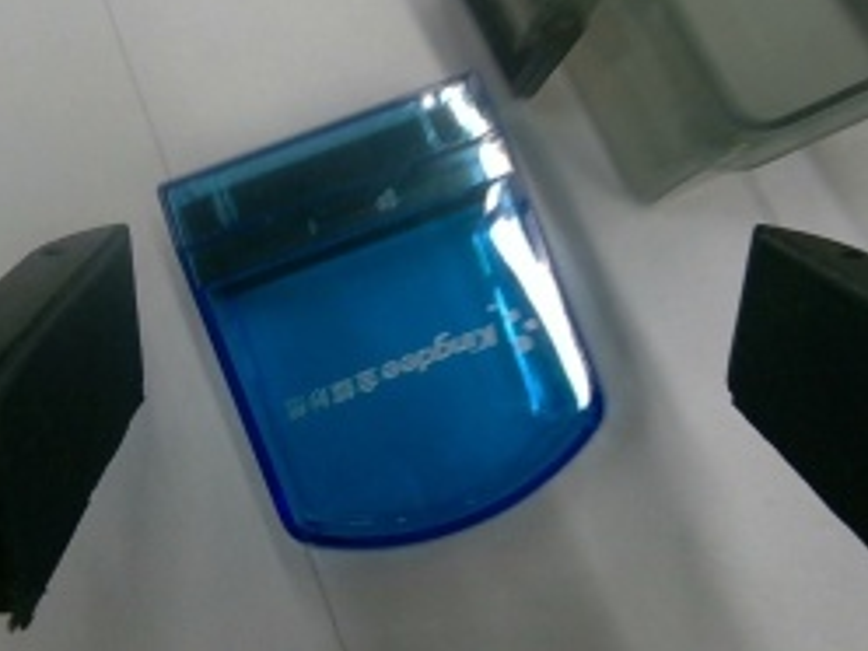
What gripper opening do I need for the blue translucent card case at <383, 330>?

4.9 cm.

